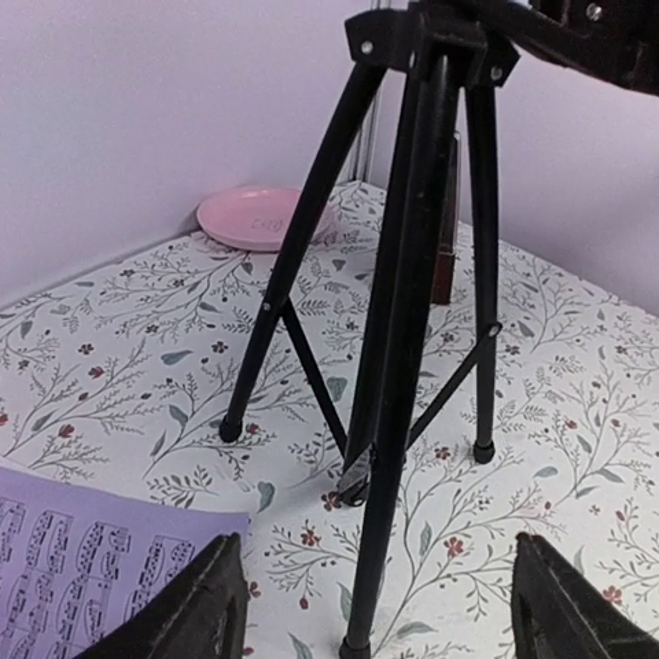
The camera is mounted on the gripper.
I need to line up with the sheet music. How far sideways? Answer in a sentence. To line the gripper up with the sheet music, it needs to move 22.7 centimetres left.
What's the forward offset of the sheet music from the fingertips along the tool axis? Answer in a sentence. For the fingertips to be even with the sheet music, the arm must advance 8.3 centimetres.
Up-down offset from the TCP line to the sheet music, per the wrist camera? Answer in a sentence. In the end effector's frame, the sheet music's up/down displacement from the approach line is 16.5 centimetres down.
